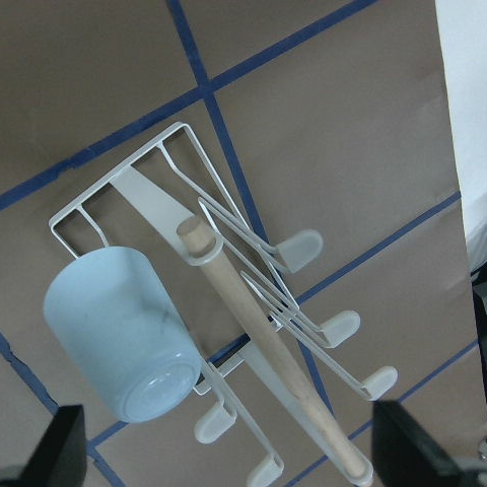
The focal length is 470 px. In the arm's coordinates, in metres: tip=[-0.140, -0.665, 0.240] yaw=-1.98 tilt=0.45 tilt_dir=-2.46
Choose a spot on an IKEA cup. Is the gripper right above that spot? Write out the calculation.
IKEA cup: pixel (111, 314)
Spot straight below the gripper: (147, 313)
Error right in the image: about -0.018 m
Error up in the image: about 0.001 m
Image right, in the arm's axes = (cos(yaw), sin(yaw)) = (cos(-1.98), sin(-1.98)) = (-0.398, -0.917)
Image up, in the arm's axes = (-sin(yaw), cos(yaw)) = (0.917, -0.398)
Move = error right * image right + error up * image up = -0.018 * (-0.398, -0.917) + 0.001 * (0.917, -0.398) = (0.008, 0.016) m
New position = tip + move = (-0.140, -0.665) + (0.008, 0.016) = (-0.132, -0.649) m
Distance to move = sqrt(0.008^2 + 0.016^2) = 0.018 m
Lined up (within 0.02 m)? 0.018 < 0.02, so yes
